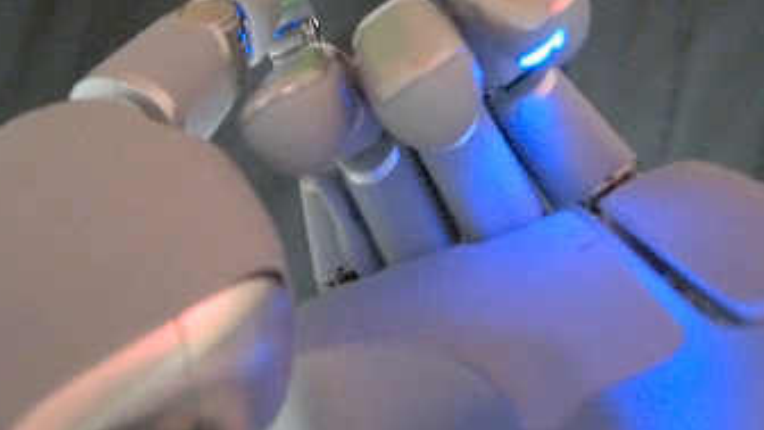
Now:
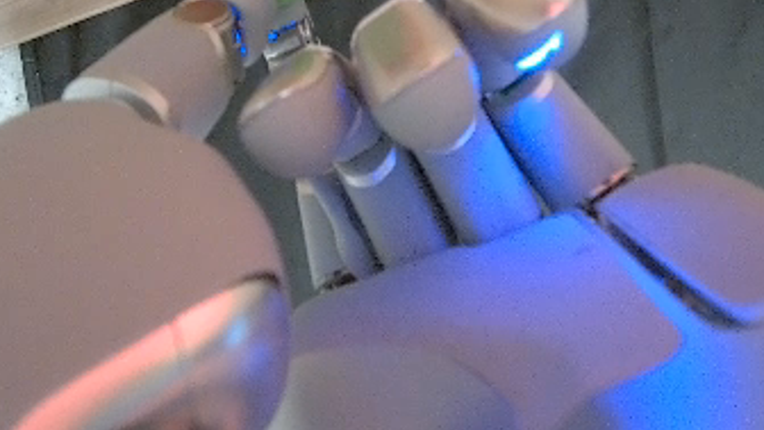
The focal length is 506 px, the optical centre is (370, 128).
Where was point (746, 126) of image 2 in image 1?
[643, 89]
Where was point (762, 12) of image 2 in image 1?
out of view
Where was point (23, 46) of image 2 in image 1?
out of view
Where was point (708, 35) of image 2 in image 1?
out of view
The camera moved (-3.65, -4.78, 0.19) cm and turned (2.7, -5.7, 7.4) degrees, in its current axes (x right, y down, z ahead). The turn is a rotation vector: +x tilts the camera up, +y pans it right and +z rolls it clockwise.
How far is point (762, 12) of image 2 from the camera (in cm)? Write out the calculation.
Match in image 1: out of view, so can't triangulate
Estimated depth: about 44.5 cm
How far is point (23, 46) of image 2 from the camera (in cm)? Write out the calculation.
Match in image 1: out of view, so can't triangulate
Estimated depth: about 71.5 cm
